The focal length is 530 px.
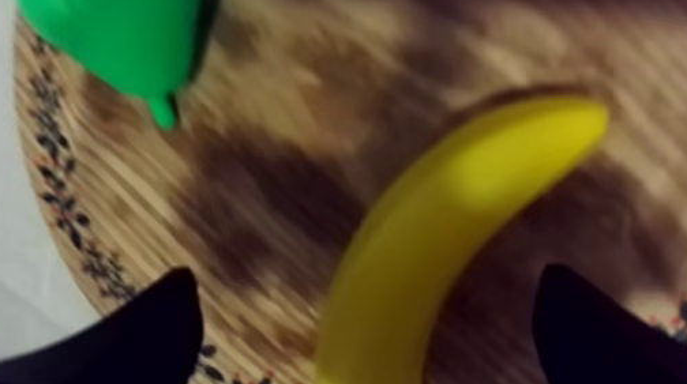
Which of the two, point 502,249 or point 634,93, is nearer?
point 634,93

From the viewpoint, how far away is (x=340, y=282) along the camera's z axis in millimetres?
142

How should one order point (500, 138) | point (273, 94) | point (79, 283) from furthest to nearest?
point (79, 283)
point (273, 94)
point (500, 138)

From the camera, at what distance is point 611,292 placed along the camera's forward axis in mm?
149

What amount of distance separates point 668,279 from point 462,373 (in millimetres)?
75

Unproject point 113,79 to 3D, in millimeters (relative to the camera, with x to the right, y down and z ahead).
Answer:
(-73, -35, 154)

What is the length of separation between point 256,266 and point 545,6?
0.128 meters

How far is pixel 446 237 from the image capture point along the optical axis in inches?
5.15

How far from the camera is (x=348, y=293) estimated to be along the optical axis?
0.139 meters

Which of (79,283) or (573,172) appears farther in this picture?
(79,283)

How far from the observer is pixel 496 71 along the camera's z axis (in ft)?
0.482

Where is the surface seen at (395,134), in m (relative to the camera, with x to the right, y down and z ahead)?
(0.016, -0.018, 0.160)

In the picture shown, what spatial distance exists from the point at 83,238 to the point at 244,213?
0.247 ft

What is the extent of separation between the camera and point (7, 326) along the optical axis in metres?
0.250

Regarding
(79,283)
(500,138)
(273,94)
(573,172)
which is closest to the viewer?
(500,138)

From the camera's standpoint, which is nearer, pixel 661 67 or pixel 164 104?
pixel 661 67

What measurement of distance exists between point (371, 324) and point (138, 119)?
11.4 cm

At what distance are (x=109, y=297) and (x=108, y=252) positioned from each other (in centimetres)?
2.0

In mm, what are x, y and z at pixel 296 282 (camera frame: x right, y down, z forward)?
(-16, 31, 182)

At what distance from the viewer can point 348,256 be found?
0.142 m

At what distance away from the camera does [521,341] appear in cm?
16.1

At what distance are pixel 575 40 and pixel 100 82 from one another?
0.165 meters

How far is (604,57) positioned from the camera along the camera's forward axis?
5.35 inches
